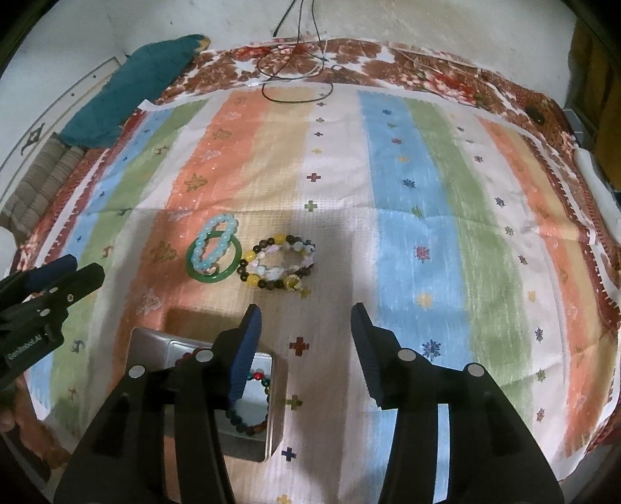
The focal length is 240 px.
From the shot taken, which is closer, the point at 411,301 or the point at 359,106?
the point at 411,301

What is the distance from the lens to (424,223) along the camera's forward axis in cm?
28.5

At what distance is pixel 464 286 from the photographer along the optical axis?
24.5 cm

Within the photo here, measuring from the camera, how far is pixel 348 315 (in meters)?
0.237

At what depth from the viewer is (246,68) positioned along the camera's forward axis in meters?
0.565

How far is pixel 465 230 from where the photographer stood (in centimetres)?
28.0

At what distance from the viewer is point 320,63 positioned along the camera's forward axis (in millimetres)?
556

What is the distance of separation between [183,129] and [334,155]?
353mm

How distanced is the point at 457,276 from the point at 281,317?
213 millimetres

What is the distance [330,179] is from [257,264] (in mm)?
159

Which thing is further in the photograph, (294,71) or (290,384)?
(294,71)

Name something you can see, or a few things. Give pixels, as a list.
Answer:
- tin [278,403]

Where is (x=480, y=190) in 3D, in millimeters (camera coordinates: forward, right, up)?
(320, 290, 108)

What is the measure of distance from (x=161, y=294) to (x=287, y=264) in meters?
0.161

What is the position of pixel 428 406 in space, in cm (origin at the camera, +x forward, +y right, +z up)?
(5.3, 3.5, -4.5)

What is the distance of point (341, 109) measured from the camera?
43.2 centimetres

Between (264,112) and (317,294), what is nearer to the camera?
(317,294)

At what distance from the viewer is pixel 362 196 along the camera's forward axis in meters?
0.309
